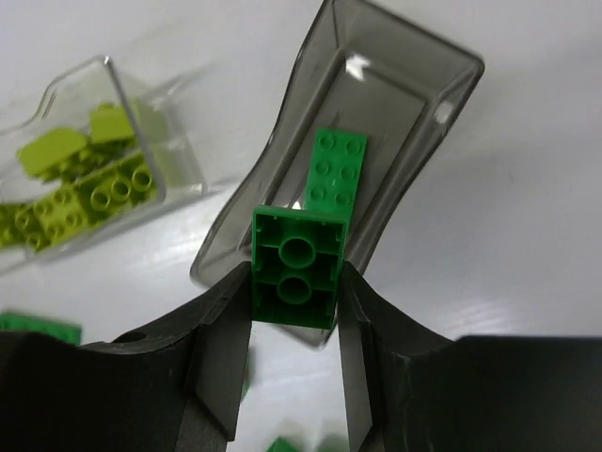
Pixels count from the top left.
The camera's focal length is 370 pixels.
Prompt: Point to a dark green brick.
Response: column 297, row 279

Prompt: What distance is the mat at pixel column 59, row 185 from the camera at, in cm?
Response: This photo doesn't show any mat.

